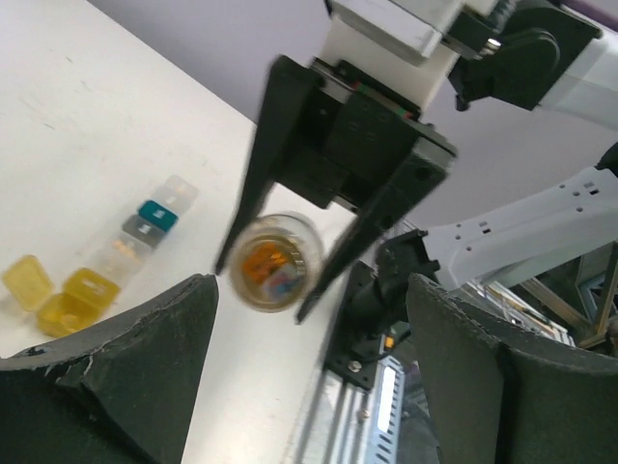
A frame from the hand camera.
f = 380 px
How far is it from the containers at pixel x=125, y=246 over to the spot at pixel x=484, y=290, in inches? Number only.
26.0
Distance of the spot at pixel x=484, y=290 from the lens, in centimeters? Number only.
75.3
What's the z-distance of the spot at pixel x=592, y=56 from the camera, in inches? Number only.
9.4
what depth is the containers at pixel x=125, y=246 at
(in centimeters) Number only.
37.6
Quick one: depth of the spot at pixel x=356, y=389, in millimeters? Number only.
449
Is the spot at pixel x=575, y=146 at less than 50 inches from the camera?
Yes
